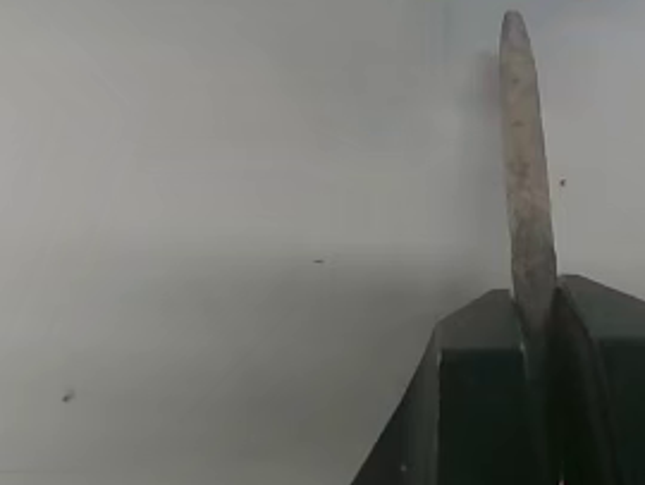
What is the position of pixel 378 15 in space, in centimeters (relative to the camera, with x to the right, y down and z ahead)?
(0.8, -3.3, 13.5)

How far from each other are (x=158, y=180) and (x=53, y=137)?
18 mm

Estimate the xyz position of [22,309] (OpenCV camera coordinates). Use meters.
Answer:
(-0.041, 0.009, 0.136)

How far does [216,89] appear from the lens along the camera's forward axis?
0.450ft

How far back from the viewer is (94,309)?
0.439 ft

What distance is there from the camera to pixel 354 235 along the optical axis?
0.421ft

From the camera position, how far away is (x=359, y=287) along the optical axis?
0.13 metres

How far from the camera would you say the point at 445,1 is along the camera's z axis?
0.13m

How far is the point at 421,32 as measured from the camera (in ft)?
0.44

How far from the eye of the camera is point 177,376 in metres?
0.13

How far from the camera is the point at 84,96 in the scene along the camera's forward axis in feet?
0.46

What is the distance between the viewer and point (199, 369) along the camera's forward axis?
129mm

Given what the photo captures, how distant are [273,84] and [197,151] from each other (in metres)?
0.01

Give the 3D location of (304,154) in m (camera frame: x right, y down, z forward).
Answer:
(-0.002, -0.012, 0.132)
